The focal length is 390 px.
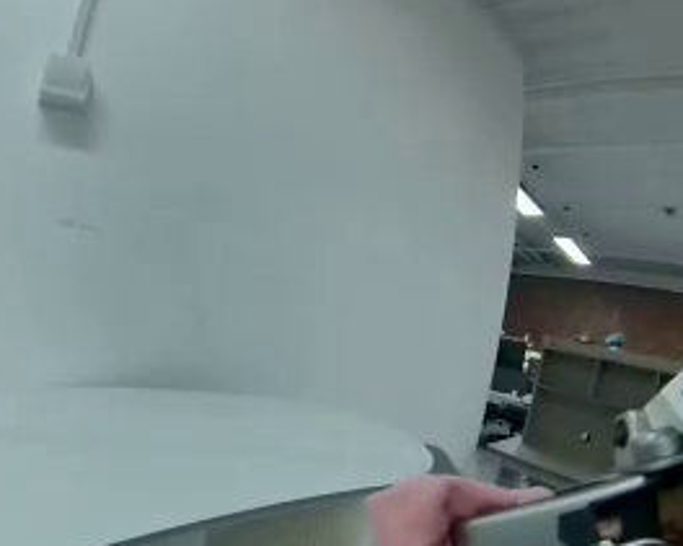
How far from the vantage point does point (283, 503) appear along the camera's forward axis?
1.177ft

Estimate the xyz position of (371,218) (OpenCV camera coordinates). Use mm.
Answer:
(93, -170, 1256)

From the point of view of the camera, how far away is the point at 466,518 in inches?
7.22

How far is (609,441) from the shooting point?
1765 mm

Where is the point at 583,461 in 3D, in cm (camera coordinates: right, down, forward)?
(135.9, 92.9, 182.0)

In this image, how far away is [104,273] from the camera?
2.317ft

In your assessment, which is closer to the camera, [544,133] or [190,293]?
[190,293]

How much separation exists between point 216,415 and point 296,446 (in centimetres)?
18.2

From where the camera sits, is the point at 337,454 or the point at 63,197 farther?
the point at 63,197

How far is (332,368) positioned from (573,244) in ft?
14.640

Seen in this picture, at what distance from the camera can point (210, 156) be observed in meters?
0.880

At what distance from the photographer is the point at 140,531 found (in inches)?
9.84

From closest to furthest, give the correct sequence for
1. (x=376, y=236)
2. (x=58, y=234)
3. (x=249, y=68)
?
(x=58, y=234)
(x=249, y=68)
(x=376, y=236)

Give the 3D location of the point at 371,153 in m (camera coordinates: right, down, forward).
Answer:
(0.095, -0.371, 1.255)

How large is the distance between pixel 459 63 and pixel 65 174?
5.151 ft

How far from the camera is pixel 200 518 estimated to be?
0.961 feet

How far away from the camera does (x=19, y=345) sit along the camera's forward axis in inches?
22.77

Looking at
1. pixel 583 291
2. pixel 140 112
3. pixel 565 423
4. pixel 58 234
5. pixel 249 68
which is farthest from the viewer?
pixel 583 291

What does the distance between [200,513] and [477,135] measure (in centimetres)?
181.8

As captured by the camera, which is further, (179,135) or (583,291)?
(583,291)

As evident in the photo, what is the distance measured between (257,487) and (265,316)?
623mm

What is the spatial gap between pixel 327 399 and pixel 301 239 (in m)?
0.483

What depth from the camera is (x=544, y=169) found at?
11.812ft
